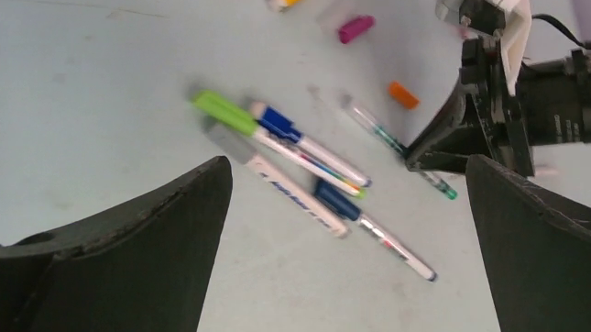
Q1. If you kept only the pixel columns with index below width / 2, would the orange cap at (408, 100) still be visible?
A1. No

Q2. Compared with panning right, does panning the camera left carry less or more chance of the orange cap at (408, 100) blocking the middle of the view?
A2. Less

